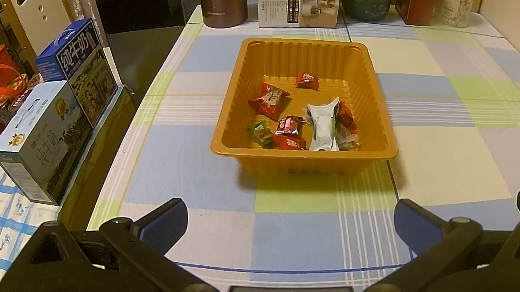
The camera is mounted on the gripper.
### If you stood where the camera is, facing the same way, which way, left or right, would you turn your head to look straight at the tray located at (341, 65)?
right

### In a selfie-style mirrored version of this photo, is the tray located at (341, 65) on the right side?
no

